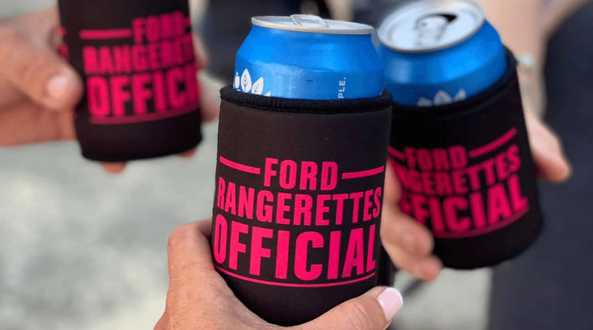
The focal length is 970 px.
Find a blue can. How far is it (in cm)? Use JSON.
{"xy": [308, 58], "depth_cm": 41.6}
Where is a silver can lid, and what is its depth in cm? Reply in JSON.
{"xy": [312, 24], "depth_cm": 43.0}
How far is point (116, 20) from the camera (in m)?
0.57
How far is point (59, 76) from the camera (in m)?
0.59
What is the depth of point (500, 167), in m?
0.53
